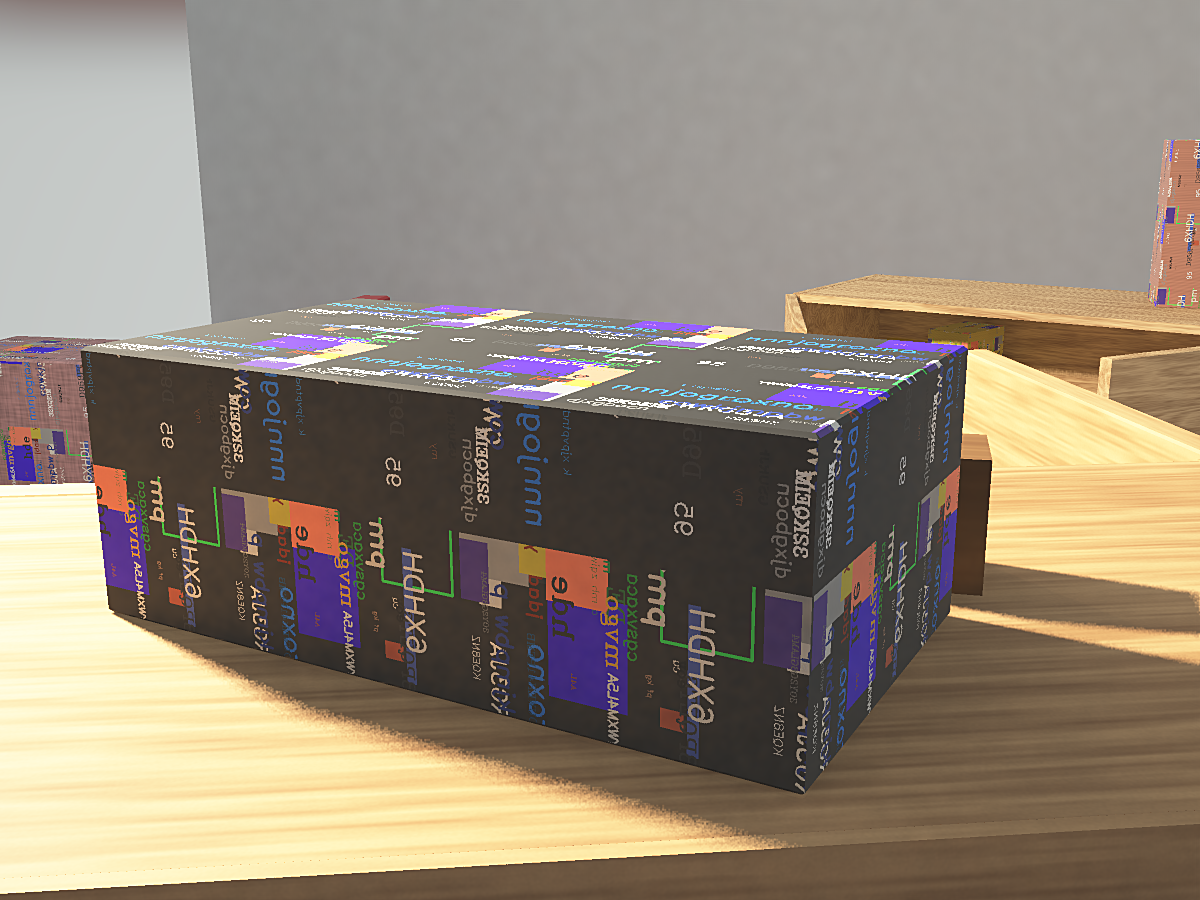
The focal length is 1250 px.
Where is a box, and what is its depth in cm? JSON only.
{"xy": [545, 513], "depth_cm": 22.1}
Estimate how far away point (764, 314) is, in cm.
421.7
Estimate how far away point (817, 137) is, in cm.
397.6
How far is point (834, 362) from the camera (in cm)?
25.1
